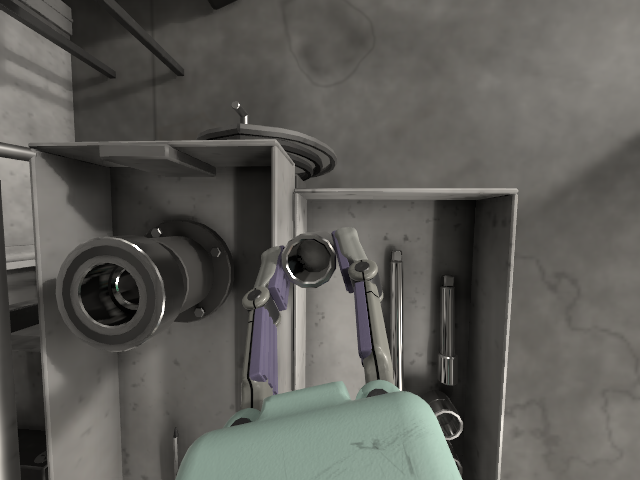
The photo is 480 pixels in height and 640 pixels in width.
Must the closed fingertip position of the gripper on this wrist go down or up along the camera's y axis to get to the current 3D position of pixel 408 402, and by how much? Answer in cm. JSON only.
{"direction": "down", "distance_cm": 1.9}

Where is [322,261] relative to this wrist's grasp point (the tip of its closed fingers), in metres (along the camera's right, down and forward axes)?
(0.005, 0.000, 0.018)

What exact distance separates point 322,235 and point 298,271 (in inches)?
0.92

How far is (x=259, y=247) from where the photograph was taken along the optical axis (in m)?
0.283

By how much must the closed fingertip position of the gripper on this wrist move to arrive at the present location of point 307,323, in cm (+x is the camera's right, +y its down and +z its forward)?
(-1.3, 10.0, 21.2)

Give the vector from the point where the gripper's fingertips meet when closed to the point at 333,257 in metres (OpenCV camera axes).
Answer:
(0.010, -0.005, -0.009)

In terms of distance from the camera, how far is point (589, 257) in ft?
3.162

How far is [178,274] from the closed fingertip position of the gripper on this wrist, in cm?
13.9

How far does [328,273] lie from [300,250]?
3.2 cm

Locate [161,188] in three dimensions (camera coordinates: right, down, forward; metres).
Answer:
(-0.180, -0.059, 0.288)

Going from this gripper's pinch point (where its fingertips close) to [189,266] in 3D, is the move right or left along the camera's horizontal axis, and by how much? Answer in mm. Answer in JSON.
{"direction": "left", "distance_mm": 117}

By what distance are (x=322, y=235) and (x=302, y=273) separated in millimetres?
23

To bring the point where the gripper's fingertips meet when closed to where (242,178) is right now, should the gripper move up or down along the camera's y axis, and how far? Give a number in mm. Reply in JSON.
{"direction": "up", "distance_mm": 81}

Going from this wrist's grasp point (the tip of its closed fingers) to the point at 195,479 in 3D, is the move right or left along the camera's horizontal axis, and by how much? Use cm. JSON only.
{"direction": "left", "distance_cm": 1.9}

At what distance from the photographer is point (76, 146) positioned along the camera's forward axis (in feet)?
0.702

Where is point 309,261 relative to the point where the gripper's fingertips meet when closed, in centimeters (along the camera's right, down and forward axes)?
(-0.2, 0.0, 1.9)

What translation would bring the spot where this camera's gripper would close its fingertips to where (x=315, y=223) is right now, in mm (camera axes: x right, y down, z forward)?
(-2, -35, 203)

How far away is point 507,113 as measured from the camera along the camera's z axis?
954 mm

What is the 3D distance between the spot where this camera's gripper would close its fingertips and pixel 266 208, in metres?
0.168

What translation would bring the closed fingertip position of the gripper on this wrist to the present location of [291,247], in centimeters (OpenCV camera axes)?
(-1.0, -0.9, -0.7)
